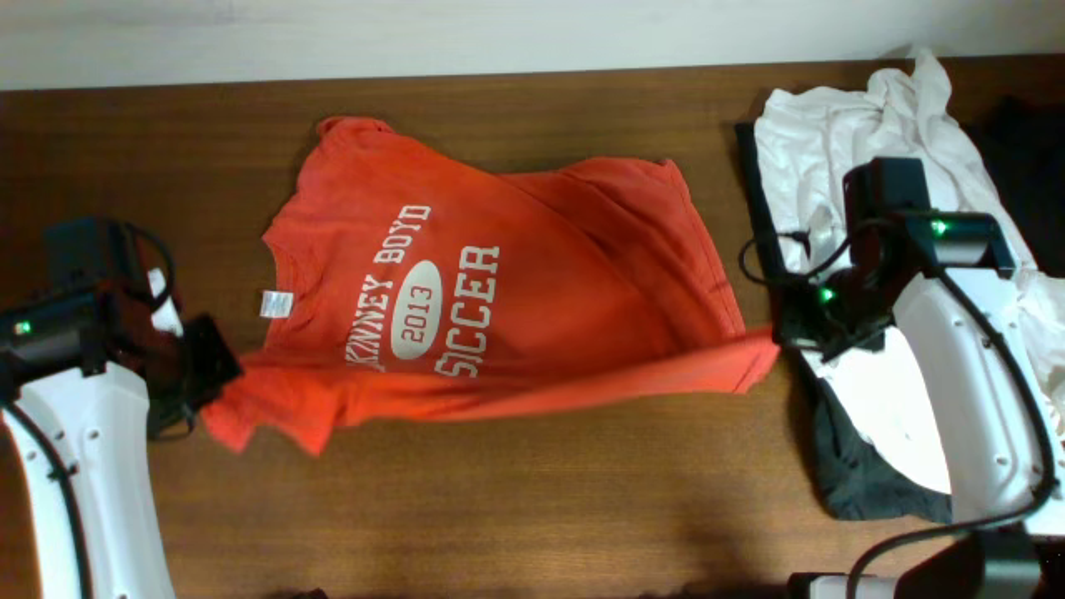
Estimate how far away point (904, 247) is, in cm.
52.5
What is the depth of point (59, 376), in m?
0.440
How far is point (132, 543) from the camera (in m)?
0.416
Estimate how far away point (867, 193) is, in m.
0.623
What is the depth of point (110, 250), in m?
0.546
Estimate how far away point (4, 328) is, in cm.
45.1
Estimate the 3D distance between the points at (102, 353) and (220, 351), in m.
0.191
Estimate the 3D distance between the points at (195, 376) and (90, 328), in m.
0.169
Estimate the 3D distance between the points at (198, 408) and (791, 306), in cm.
52.7
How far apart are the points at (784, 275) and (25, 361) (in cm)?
59.0
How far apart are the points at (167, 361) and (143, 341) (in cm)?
7.0
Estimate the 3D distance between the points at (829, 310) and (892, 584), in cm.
22.6
